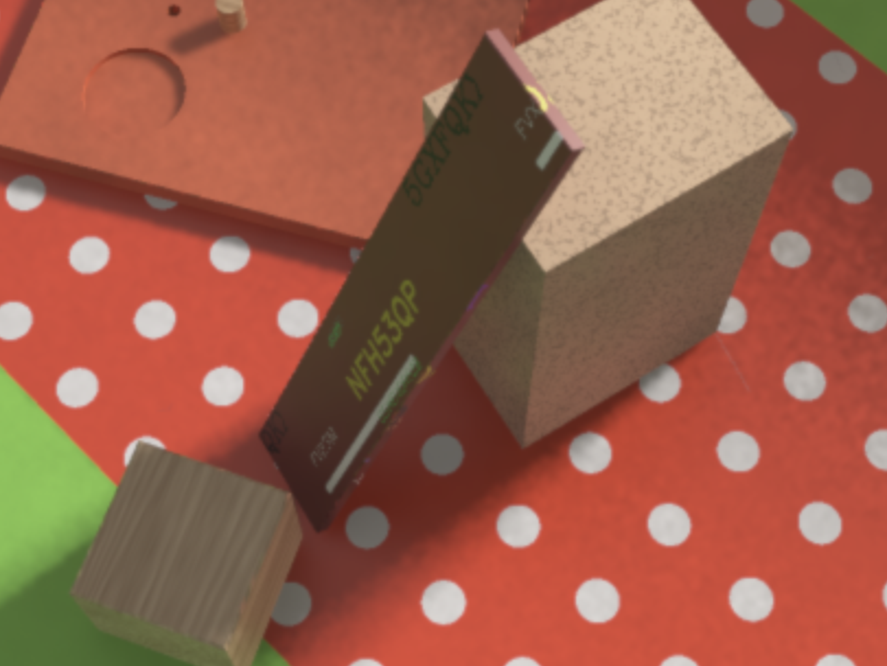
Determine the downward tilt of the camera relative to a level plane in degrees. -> 68 deg
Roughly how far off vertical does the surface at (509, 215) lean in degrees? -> 25 deg
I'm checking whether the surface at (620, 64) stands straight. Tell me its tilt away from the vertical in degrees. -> 90 deg
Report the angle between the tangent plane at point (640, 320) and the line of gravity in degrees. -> 0 deg
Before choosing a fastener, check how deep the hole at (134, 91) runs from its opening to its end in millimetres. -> 3 millimeters
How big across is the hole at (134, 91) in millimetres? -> 40 millimeters
